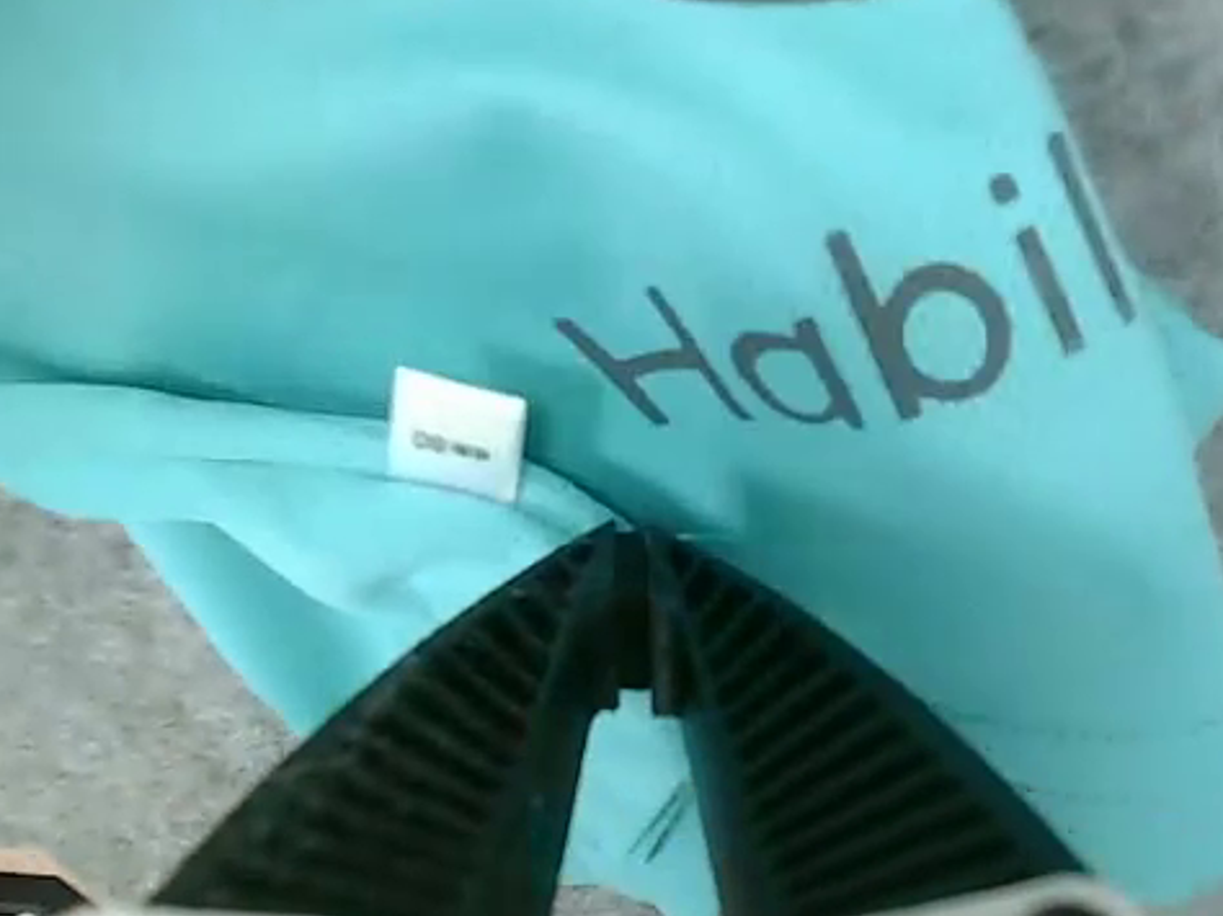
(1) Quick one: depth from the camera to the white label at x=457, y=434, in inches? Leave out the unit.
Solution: 5.5
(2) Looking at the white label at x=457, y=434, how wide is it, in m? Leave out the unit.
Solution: 0.016
